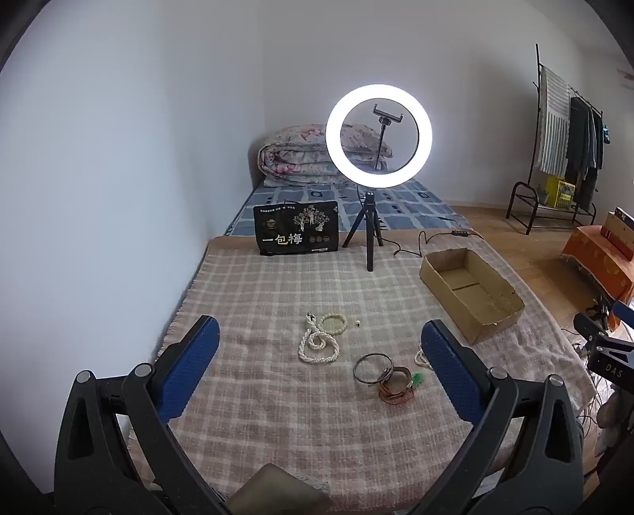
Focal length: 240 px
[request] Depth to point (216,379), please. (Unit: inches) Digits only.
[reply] 14.3
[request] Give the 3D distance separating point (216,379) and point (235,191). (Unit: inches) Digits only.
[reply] 33.3
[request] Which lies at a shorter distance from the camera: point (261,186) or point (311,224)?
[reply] point (311,224)
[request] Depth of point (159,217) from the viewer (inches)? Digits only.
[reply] 18.2
